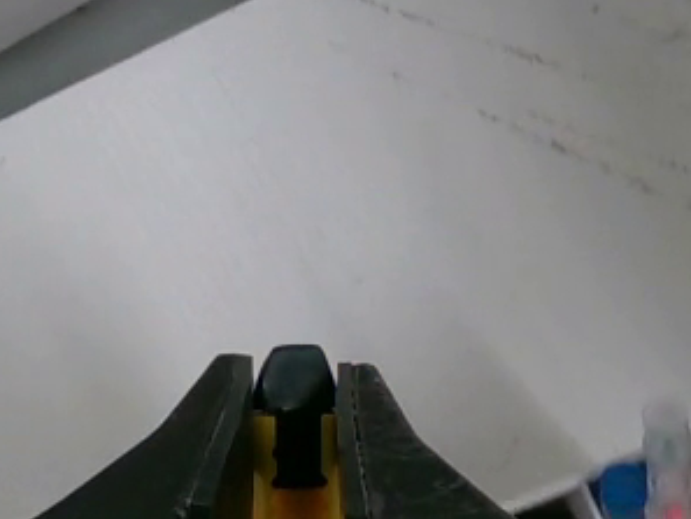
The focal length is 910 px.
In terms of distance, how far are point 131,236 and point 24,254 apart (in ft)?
0.129

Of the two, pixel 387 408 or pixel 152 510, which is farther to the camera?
pixel 387 408

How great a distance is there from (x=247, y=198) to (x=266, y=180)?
0.033 feet

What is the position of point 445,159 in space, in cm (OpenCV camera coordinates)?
(3.7, -3.7, 34.2)

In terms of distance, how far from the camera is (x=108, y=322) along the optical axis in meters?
0.319

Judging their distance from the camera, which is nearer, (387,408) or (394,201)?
(387,408)

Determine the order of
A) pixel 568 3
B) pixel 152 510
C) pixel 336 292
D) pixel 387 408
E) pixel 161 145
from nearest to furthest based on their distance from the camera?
1. pixel 152 510
2. pixel 387 408
3. pixel 336 292
4. pixel 161 145
5. pixel 568 3

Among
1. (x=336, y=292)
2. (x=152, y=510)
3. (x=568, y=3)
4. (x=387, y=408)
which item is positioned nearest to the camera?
(x=152, y=510)

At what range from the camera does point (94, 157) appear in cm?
34.4

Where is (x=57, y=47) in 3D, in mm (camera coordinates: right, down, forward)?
(-134, -98, 421)

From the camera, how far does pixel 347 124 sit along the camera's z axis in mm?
348

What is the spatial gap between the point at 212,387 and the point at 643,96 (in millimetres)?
272

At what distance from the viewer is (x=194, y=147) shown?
1.131 feet

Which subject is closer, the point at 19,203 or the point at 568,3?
the point at 19,203

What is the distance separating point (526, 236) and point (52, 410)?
0.581 ft

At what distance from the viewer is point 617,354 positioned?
1.027 feet

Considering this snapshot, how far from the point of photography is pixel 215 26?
1.198 ft

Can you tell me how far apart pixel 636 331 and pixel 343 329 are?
0.102 metres

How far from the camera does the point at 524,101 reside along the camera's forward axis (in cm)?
35.1

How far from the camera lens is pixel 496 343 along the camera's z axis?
1.033 feet

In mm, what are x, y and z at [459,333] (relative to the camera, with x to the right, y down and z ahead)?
(39, 26, 316)

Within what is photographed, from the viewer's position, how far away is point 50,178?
0.340 m

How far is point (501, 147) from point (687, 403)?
11.3cm
